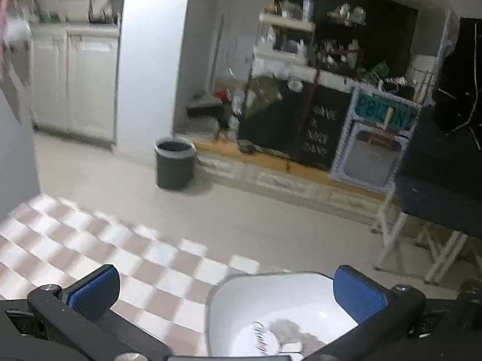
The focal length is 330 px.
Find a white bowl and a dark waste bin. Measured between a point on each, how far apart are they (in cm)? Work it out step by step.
White bowl: pixel (271, 313), depth ≈ 38.8 cm
Dark waste bin: pixel (175, 164), depth ≈ 182.5 cm
Gap in the image plane ≈ 46.8 cm
Depth gap = 182.5 - 38.8 = 143.7 cm
Total distance = sqrt(gap in the image plane^2 + depth gap^2) = sqrt(46.8^2 + 143.7^2) = 151.1 cm
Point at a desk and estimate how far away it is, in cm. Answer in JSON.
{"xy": [62, 245], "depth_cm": 42.4}
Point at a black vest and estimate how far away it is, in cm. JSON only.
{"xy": [472, 83], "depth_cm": 127.2}
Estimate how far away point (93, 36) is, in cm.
178.4
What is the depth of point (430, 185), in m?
1.573
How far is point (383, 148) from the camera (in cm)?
164.9
